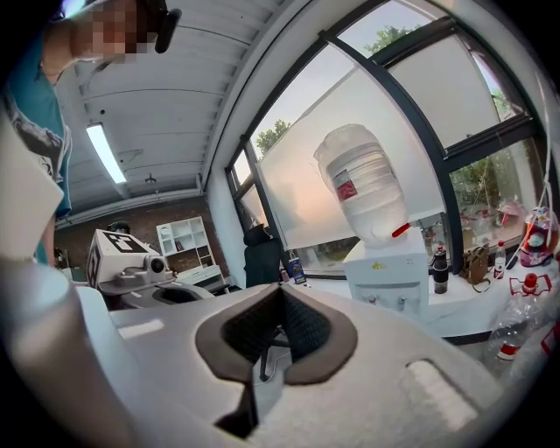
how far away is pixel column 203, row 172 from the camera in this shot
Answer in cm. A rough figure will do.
243
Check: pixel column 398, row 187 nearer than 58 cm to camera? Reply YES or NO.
YES
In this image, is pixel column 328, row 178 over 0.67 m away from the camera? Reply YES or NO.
NO
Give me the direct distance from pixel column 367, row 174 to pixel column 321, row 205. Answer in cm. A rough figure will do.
82
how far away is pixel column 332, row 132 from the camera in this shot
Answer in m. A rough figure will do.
0.43
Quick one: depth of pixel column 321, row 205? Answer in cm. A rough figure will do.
119
